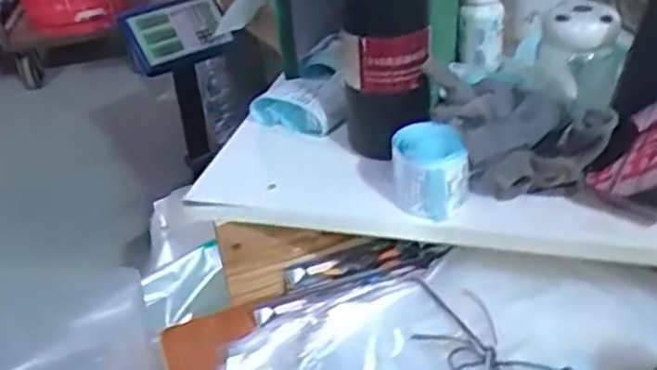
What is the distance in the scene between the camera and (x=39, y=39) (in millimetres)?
2052

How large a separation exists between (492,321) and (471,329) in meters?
0.019

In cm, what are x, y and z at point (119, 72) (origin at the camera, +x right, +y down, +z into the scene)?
(-71.4, -38.5, 231.0)

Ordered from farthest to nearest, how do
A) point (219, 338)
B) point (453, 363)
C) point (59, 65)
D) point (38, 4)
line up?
1. point (59, 65)
2. point (38, 4)
3. point (219, 338)
4. point (453, 363)

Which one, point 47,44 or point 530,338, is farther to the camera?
point 47,44

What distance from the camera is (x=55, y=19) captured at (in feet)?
6.556

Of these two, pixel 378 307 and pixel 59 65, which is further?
pixel 59 65

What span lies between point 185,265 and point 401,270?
0.353 m

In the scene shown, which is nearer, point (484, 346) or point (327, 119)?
point (484, 346)

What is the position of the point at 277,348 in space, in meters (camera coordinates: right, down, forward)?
(-0.044, 0.142, 0.593)

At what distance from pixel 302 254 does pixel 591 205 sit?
0.890ft

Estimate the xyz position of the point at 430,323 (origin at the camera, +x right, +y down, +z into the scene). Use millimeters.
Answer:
(84, 115, 562)

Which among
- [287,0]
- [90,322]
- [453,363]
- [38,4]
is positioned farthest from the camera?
[38,4]

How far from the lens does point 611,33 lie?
0.574 meters

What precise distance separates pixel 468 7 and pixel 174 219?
62.0 centimetres

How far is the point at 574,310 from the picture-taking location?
559mm

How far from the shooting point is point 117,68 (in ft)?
7.561

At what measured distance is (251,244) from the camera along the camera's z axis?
2.104 feet

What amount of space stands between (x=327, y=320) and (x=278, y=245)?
0.358 ft

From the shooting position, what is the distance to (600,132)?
513mm

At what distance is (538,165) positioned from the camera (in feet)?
1.821

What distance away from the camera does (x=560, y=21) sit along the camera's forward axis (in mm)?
576

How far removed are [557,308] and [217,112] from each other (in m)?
1.504
